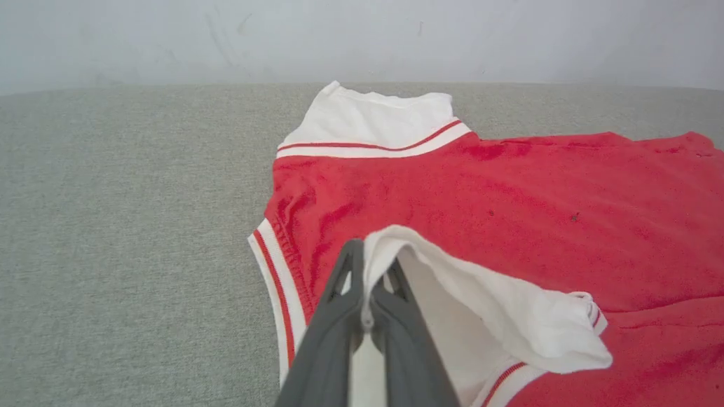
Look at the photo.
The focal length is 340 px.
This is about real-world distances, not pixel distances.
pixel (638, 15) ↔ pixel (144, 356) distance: 70.6 cm
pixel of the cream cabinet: cream cabinet not visible
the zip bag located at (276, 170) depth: not in this picture
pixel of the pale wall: (382, 19)
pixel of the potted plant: potted plant not visible
